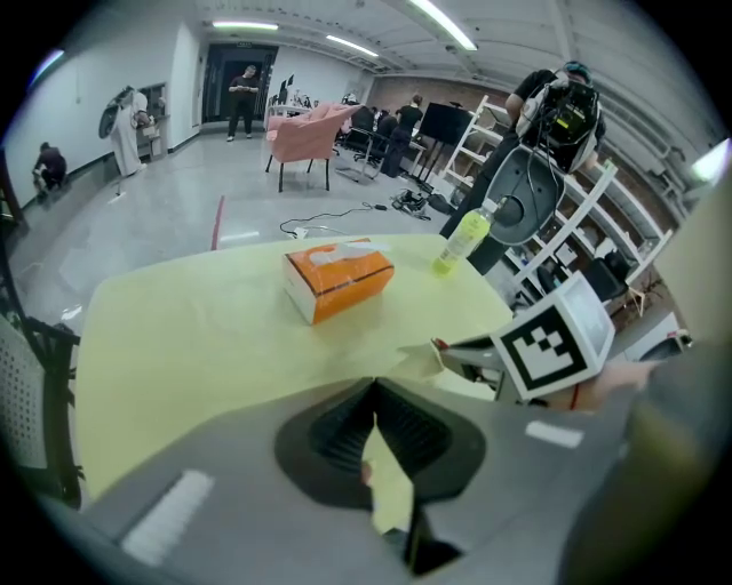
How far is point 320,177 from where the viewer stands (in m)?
1.740

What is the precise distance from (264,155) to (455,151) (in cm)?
288.9

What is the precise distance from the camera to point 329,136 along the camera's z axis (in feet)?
3.794

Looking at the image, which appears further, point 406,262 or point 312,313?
point 406,262

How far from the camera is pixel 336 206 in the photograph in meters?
1.398

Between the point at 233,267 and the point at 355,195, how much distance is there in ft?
5.678

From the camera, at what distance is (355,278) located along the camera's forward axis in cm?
23.2

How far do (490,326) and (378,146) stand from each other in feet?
9.364

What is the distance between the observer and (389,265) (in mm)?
282

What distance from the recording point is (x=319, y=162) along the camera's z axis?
2140mm

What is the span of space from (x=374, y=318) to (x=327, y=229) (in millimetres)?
1026

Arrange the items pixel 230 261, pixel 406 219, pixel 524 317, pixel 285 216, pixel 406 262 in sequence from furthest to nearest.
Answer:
pixel 406 219
pixel 285 216
pixel 406 262
pixel 230 261
pixel 524 317

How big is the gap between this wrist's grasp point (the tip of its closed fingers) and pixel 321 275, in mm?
144

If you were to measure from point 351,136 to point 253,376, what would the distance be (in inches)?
100.08

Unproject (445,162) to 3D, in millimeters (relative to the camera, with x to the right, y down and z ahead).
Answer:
(1434, -2545, 2748)

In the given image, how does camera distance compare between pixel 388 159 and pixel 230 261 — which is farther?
pixel 388 159

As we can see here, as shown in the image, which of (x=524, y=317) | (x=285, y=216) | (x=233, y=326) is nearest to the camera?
(x=524, y=317)

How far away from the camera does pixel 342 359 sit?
8.97 inches

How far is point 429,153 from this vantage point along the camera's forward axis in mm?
2871

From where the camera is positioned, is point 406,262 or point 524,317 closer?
point 524,317

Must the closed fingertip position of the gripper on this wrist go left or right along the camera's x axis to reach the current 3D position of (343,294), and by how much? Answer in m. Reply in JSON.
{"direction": "left", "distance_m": 0.046}

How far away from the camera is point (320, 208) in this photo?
129.4cm

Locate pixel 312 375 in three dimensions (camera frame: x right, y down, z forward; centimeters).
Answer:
(-7.5, 10.6, 20.1)

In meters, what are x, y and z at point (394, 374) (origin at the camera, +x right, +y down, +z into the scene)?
(0.032, 0.120, 0.238)

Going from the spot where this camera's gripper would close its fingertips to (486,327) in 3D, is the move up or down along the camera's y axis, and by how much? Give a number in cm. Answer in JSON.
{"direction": "down", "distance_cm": 3.3}

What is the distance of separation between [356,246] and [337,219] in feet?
3.899

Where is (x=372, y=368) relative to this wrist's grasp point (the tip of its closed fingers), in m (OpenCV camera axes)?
(-0.008, 0.055, 0.124)
